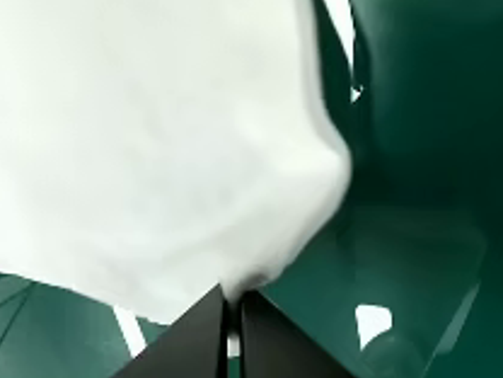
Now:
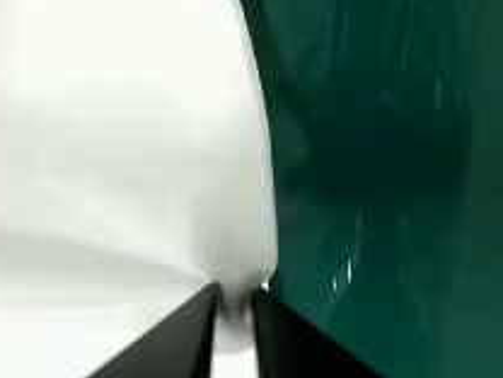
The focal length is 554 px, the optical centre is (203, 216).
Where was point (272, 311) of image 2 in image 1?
on the gripper
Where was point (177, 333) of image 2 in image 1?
on the gripper
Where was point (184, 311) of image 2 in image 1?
on the gripper
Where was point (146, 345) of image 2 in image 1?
on the gripper
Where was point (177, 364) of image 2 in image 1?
on the gripper
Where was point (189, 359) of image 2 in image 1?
on the gripper
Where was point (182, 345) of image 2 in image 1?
on the gripper
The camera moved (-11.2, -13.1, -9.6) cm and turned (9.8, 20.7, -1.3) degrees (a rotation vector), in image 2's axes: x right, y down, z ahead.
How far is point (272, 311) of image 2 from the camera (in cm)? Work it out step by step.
In image 1: it moves with the camera, so can't triangulate
Depth by eye: about 14.9 cm
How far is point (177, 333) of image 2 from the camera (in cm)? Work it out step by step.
In image 1: it moves with the camera, so can't triangulate
Depth by eye: about 12.9 cm
